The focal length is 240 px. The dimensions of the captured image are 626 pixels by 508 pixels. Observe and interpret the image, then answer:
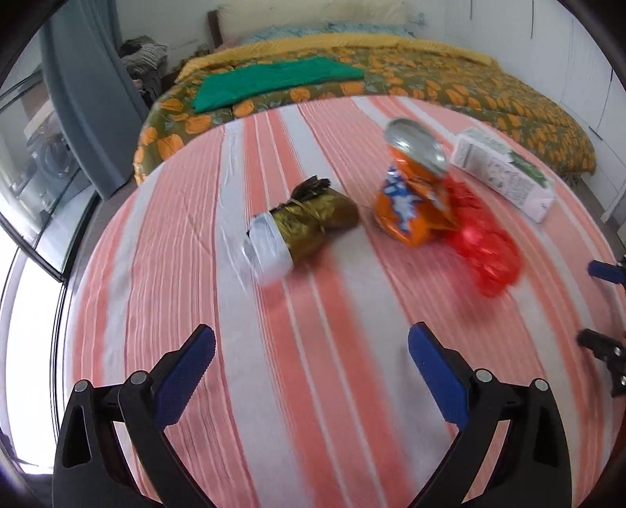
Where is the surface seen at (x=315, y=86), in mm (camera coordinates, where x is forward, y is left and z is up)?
(340, -4, 310)

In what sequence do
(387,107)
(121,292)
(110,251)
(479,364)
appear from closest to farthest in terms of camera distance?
(479,364) → (121,292) → (110,251) → (387,107)

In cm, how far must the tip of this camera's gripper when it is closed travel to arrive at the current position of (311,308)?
1.1

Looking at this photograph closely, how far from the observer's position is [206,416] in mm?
104

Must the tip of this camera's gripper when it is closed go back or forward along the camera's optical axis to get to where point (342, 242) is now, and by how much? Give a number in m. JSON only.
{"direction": "forward", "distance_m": 0.032}

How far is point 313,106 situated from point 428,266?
0.933 ft

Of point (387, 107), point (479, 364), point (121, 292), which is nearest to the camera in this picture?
point (479, 364)

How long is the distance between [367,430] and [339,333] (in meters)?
0.06

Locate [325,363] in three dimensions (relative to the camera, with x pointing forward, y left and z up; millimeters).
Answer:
(120, -7, -54)

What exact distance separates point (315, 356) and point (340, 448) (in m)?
0.05

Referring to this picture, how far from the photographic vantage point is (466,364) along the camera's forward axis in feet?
0.23

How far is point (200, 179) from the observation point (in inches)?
8.67

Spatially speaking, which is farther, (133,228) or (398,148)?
(133,228)

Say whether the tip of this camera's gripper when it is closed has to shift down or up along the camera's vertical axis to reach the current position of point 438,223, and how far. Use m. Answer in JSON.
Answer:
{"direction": "up", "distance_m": 0.057}

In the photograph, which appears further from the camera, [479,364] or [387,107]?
[387,107]

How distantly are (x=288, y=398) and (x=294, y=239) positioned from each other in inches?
3.39

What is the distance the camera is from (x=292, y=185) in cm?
19.9

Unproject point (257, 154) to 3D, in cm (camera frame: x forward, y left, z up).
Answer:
(23.3, 5.9, 11.5)

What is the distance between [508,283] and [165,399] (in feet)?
0.56

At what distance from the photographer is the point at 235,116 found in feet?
1.08

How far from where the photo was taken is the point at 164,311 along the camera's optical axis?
142 millimetres

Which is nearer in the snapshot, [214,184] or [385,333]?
[385,333]

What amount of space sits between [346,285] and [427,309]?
5.2 cm

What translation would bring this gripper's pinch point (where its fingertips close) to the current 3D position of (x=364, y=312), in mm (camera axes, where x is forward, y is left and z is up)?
(3, -30, 5)

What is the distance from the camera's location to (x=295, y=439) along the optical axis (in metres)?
0.10

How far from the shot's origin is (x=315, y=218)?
144 mm

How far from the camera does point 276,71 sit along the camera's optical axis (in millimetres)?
416
